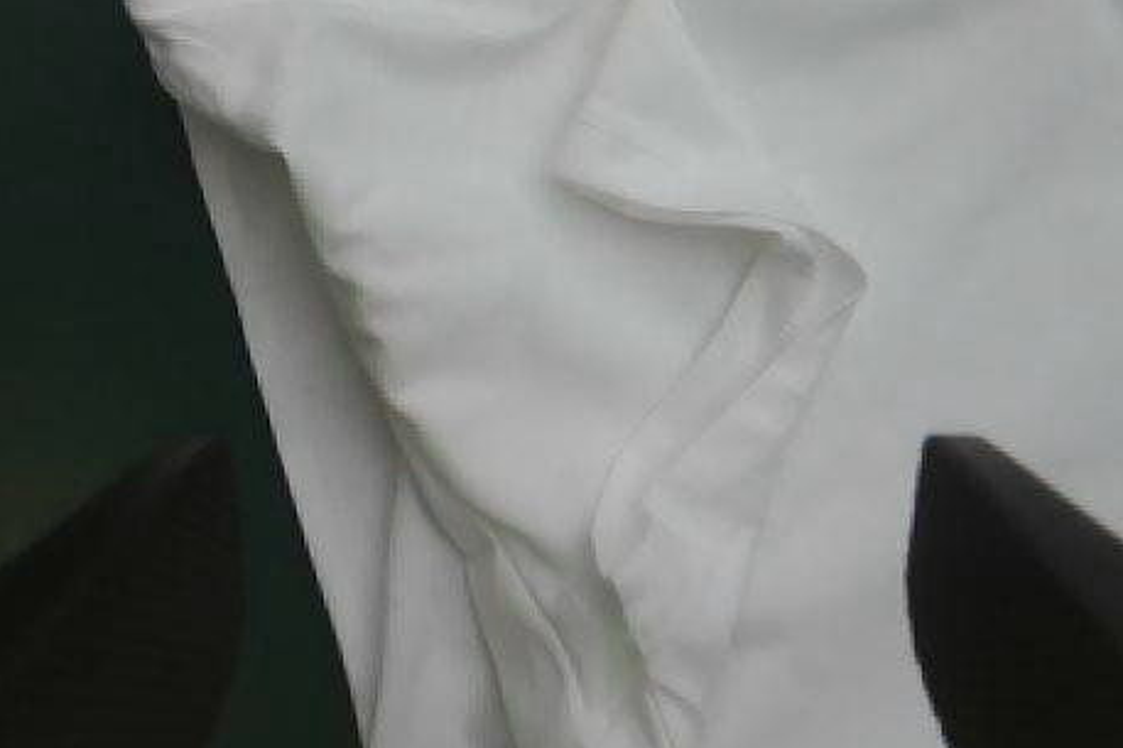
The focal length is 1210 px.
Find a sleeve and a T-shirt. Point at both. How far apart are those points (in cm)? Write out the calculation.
Sleeve: pixel (601, 300), depth ~ 30.5 cm
T-shirt: pixel (771, 77), depth ~ 31.3 cm
Difference across the image ~ 7.2 cm
Depth difference = 31.3 - 30.5 = 0.8 cm
Total distance = sqrt(difference across the image**2 + depth difference**2) = sqrt(7.2**2 + 0.8**2) = 7.2 cm
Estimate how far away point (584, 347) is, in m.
0.303
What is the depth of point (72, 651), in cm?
8.4
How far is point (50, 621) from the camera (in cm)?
8.3
